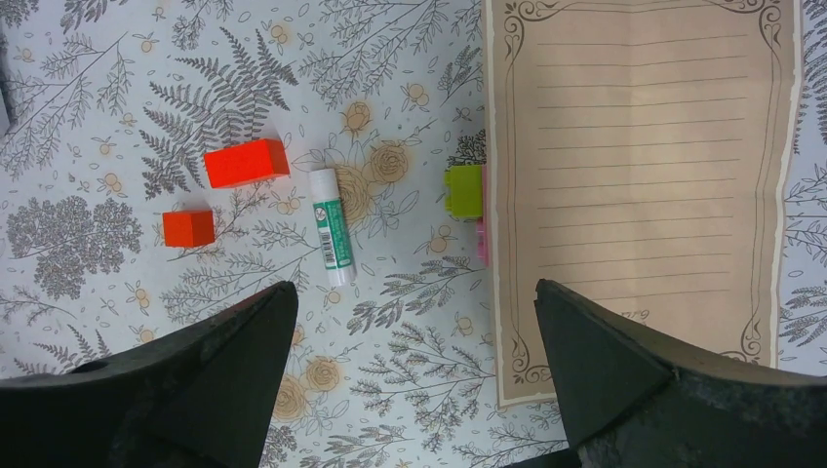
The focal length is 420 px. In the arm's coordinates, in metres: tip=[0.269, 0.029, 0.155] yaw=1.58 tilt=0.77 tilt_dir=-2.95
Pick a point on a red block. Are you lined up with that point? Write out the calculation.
Red block: at (248, 163)
Where the gripper would land if it went straight down: (454, 238)
Offset right in the picture: about -0.139 m
Offset up in the picture: about 0.053 m
Picture right, in the arm's axes = (cos(yaw), sin(yaw)) = (cos(1.58), sin(1.58)) = (-0.009, 1.000)
Picture up, in the arm's axes = (-sin(yaw), cos(yaw)) = (-1.000, -0.009)
Move = offset right * picture right + offset up * picture up = -0.139 * (-0.009, 1.000) + 0.053 * (-1.000, -0.009) = (-0.052, -0.139) m
Target = tip + move = (0.269, 0.029) + (-0.052, -0.139) = (0.217, -0.110) m
Length of the move = sqrt((-0.052)^2 + (-0.139)^2) = 0.148 m
Lined up (within 0.02 m)? 0.148 >= 0.02, so no
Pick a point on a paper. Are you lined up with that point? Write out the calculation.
Paper: at (645, 88)
Where the gripper would land if it went straight down: (454, 238)
Offset right in the picture: about 0.118 m
Offset up in the picture: about 0.095 m
Picture right, in the arm's axes = (cos(yaw), sin(yaw)) = (cos(1.58), sin(1.58)) = (-0.009, 1.000)
Picture up, in the arm's axes = (-sin(yaw), cos(yaw)) = (-1.000, -0.009)
Move = offset right * picture right + offset up * picture up = 0.118 * (-0.009, 1.000) + 0.095 * (-1.000, -0.009) = (-0.096, 0.117) m
Target = tip + move = (0.269, 0.029) + (-0.096, 0.117) = (0.173, 0.146) m
Length of the move = sqrt((-0.096)^2 + 0.117^2) = 0.151 m
Lined up (within 0.02 m)? 0.151 >= 0.02, so no
